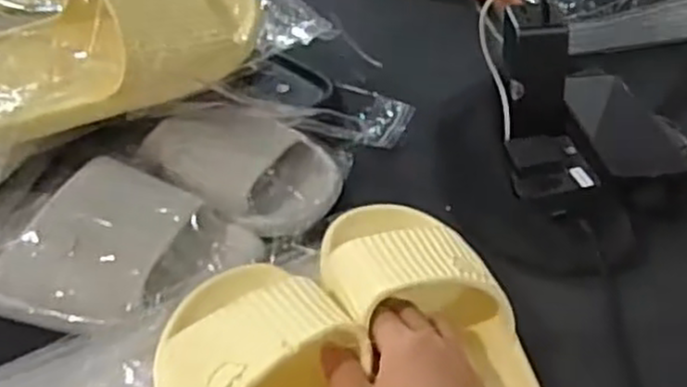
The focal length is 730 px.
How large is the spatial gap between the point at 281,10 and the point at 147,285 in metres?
0.27

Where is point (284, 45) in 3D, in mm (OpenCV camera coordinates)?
(-49, -131, 660)

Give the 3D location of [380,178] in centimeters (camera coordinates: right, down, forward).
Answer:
(3.6, -1.4, 68.0)

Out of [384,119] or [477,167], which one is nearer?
[477,167]

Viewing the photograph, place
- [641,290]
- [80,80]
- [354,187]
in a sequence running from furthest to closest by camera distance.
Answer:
[354,187] > [80,80] > [641,290]

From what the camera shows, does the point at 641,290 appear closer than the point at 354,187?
Yes

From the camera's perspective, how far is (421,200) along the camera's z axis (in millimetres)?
646

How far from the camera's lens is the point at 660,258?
547mm

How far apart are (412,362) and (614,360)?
167mm

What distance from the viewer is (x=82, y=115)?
1.934 feet

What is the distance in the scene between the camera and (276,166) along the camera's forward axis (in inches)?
26.04

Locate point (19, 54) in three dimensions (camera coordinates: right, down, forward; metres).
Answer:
(-0.229, -0.105, 0.593)

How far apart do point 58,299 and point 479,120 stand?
34.4cm

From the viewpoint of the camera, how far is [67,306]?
57.0cm

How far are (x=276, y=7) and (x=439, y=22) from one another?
1.491ft

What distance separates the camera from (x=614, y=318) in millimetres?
518

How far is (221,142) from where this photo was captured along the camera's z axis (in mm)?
643

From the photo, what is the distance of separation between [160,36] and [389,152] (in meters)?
0.23

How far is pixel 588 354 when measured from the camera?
1.651 feet

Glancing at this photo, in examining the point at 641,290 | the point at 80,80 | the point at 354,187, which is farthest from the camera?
the point at 354,187

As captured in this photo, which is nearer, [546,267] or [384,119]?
[546,267]

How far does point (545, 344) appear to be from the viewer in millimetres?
517

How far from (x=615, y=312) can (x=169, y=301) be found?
0.31 meters
